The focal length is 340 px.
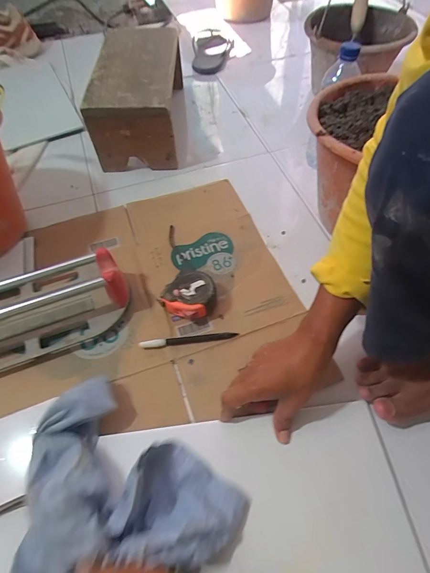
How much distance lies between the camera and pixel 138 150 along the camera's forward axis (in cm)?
71.4

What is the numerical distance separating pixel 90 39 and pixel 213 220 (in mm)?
910

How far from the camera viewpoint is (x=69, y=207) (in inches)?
28.20

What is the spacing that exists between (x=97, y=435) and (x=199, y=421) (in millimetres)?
135

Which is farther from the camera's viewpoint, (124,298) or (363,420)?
(124,298)

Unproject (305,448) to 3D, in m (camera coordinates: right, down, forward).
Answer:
(0.117, 0.210, 0.435)

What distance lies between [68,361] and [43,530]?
21.9 cm

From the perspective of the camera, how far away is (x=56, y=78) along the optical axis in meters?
1.103

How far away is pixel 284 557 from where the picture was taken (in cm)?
37.4

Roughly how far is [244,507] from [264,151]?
712mm

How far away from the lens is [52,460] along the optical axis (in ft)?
1.295

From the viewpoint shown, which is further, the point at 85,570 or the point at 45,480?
the point at 45,480

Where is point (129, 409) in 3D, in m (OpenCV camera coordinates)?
(-0.119, 0.171, 0.468)

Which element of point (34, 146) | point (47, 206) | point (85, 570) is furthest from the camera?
point (34, 146)

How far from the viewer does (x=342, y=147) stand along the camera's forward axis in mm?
468

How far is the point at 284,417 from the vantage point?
16.61 inches

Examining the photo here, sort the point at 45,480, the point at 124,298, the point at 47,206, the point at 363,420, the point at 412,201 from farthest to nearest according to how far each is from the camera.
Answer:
the point at 47,206, the point at 124,298, the point at 363,420, the point at 45,480, the point at 412,201

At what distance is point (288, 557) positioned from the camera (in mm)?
374

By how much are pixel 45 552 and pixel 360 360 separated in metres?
0.445

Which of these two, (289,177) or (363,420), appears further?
(289,177)

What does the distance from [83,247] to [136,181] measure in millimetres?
189

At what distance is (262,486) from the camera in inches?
16.17

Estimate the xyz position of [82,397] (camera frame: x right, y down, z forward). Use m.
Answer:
(-0.166, 0.139, 0.420)
